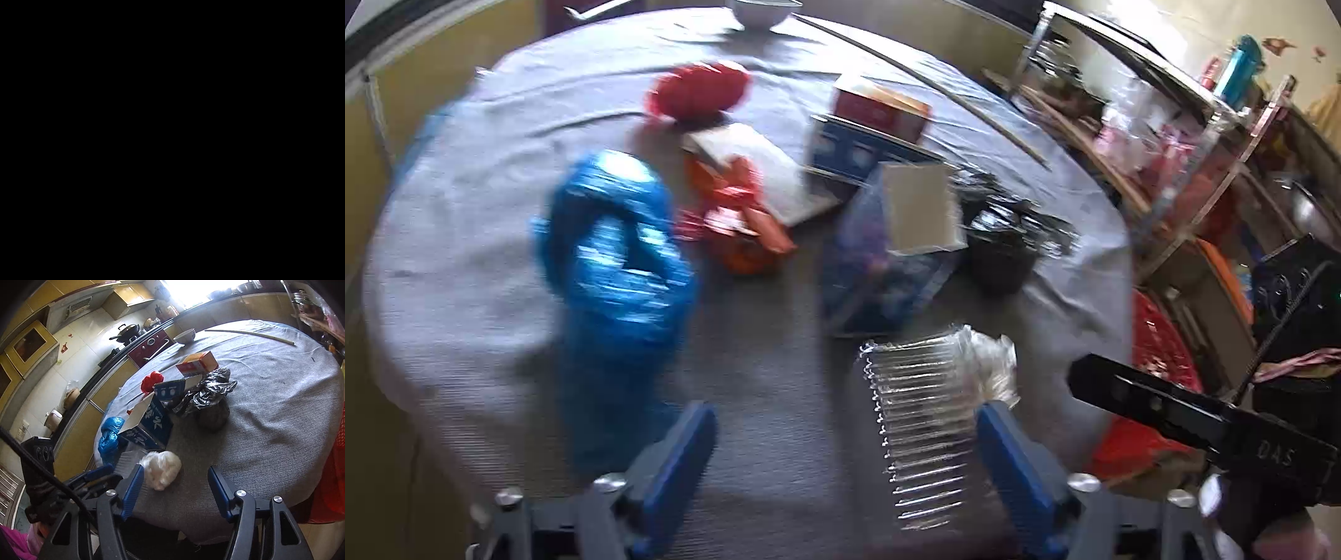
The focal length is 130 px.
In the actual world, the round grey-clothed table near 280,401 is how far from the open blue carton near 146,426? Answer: Around 19.3 cm
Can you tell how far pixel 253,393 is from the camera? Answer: Around 17.3 cm
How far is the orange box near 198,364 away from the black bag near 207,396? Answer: Around 14.7 cm
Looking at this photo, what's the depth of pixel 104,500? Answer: Around 7.0 cm
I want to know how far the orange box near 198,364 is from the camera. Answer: Around 24.8 cm
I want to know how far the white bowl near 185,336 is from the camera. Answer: Around 48.2 cm
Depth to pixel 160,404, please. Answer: Around 20.1 cm
